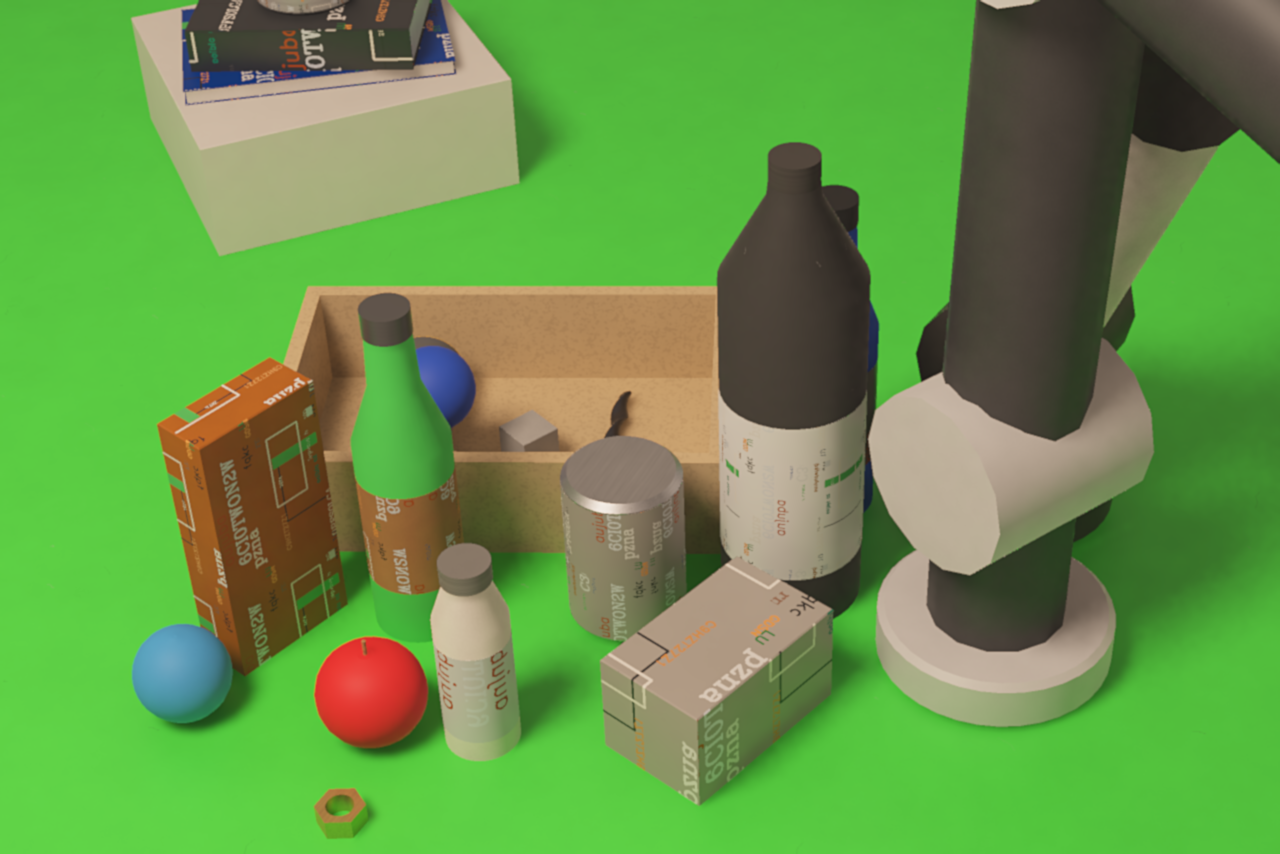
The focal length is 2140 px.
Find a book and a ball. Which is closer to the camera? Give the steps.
Book: pixel (305, 37), depth ≈ 168.7 cm
Ball: pixel (182, 673), depth ≈ 124.6 cm
Comparison: 124.6 < 168.7
Closer: ball
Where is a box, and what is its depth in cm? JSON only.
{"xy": [330, 142], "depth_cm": 167.8}
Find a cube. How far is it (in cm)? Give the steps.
Pixel: (529, 434)
Edges: (499, 431), (557, 431)
Size in the image = 557 − 499 = 58 px
Actual size ≈ 3.9 cm
Depth = focal length × actual size / size in the image = 2140 × 3.9 / 58 = 143.9 cm
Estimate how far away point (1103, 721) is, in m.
1.26
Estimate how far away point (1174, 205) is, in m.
1.22
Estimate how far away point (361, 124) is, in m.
1.68
